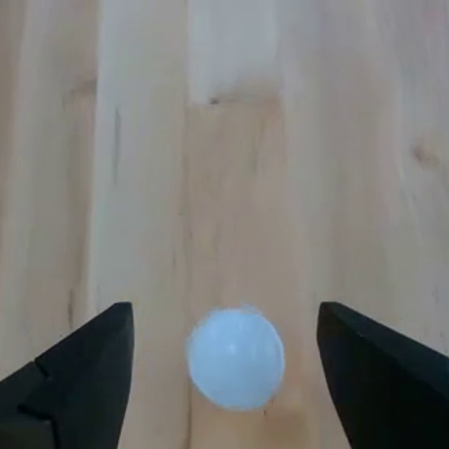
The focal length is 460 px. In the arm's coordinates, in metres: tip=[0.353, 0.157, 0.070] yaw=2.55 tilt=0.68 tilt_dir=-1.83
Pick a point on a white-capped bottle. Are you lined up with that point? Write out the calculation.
White-capped bottle: at (236, 359)
Where the gripper would land if lowered straight down: (246, 330)
Offset right in the image ~ -0.002 m
Offset up in the image ~ -0.007 m
Image right, in the arm's axes = (cos(yaw), sin(yaw)) = (cos(2.55), sin(2.55)) = (-0.830, 0.558)
Image up, in the arm's axes = (-sin(yaw), cos(yaw)) = (-0.558, -0.830)
Move = offset right * image right + offset up * image up = -0.002 * (-0.830, 0.558) + (-0.007) * (-0.558, -0.830) = (0.006, 0.005) m
Target = tip + move = (0.353, 0.157) + (0.006, 0.005) = (0.359, 0.162) m
Distance to move = sqrt(0.006**2 + 0.005**2) = 0.008 m
Lined up (within 0.02 m)? 0.008 < 0.02, so yes
